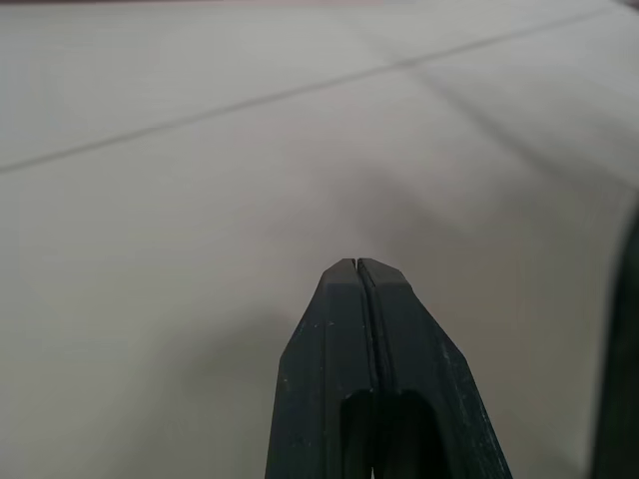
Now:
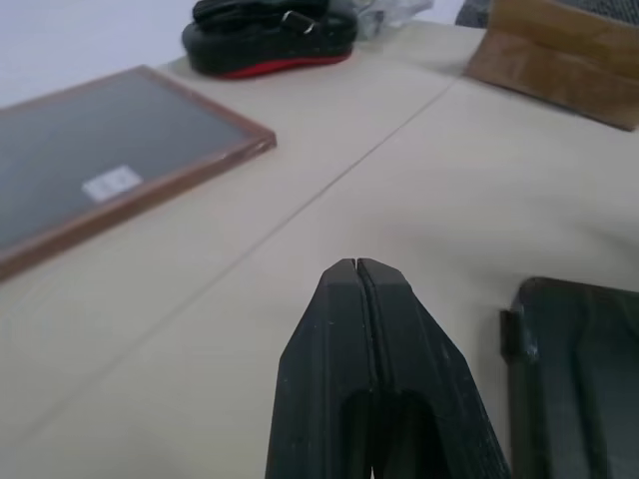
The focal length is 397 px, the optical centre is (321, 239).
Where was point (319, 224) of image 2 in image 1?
[454, 64]
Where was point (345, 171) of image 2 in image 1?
[487, 31]
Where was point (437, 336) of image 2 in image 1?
on the gripper
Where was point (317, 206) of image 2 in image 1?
[452, 48]
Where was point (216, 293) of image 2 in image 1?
[326, 85]
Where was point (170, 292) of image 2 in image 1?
[270, 67]
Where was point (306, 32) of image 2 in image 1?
out of view
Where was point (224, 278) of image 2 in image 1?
[337, 75]
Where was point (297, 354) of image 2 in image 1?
on the gripper
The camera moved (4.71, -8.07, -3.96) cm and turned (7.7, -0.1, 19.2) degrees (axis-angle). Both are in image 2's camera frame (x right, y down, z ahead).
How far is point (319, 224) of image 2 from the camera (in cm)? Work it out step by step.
Match in image 1: (454, 64)
Lens distortion: small
With the camera's turn undone = (454, 64) rotated by (-7.7, 0.1, -19.2) degrees = (395, 92)
Shift in y = 92 − 224 = -132 px
Pixels from centre = 92 − 239 = -147 px
Depth = (focal length × move down − pixels from centre × move ahead) / shift = (397 × (-8.07) − (-147) × (-3.96)) / (-132) = (-3203.79 − 582.12) / (-132) = -3785.91 / (-132) = 28.7 cm
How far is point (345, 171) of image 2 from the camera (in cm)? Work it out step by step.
Match in image 1: (487, 31)
Lens distortion: small
With the camera's turn undone = (487, 31) rotated by (-7.7, 0.1, -19.2) degrees = (413, 55)
Shift in y = 55 − 171 = -116 px
Pixels from centre = 55 − 239 = -184 px
Depth = (focal length × move down − pixels from centre × move ahead) / shift = (397 × (-8.07) − (-184) × (-3.96)) / (-116) = (-3203.79 − 728.64) / (-116) = -3932.43 / (-116) = 33.9 cm
